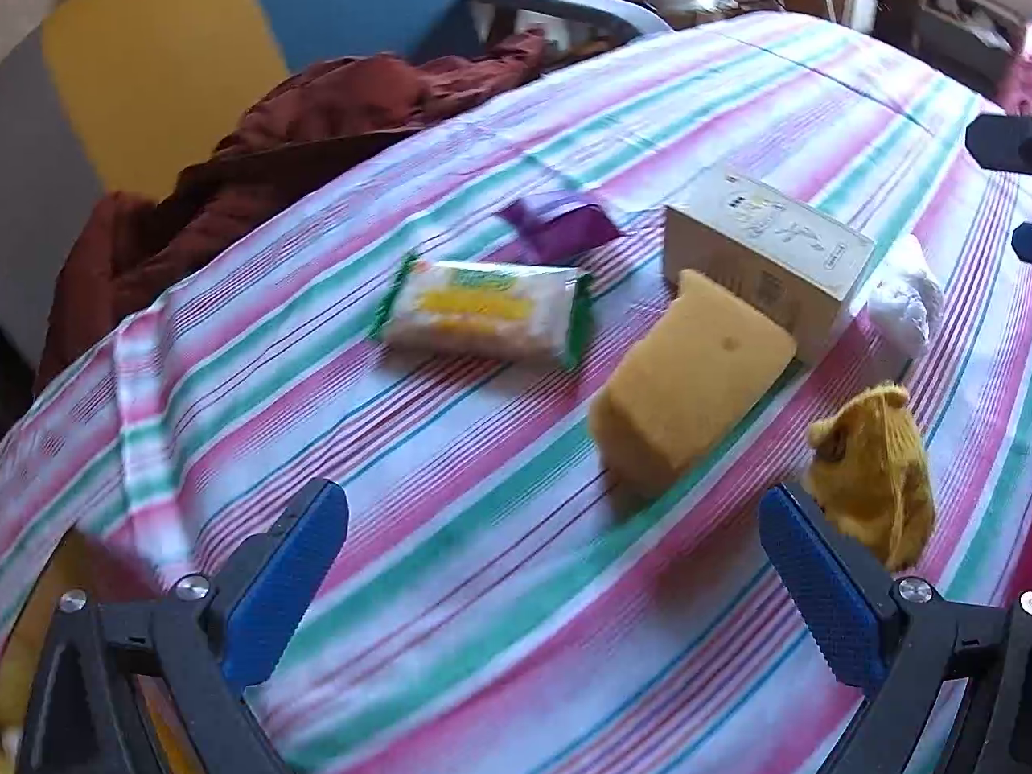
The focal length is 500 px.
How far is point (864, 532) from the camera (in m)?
0.128
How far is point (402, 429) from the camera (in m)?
0.224
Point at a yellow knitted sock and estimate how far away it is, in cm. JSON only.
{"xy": [877, 470], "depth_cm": 12.5}
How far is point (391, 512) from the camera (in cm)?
19.9
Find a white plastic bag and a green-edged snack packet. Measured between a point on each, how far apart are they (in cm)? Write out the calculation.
White plastic bag: at (906, 297), depth ~ 19.9 cm
Green-edged snack packet: at (487, 313), depth ~ 23.9 cm
Difference in the image plane ~ 20.7 cm
Depth difference = 23.9 - 19.9 = 4.0 cm
Straight-line distance = sqrt(difference in the image plane**2 + depth difference**2) = sqrt(20.7**2 + 4.0**2) = 21.1 cm
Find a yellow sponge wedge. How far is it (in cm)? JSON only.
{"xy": [688, 389], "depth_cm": 16.6}
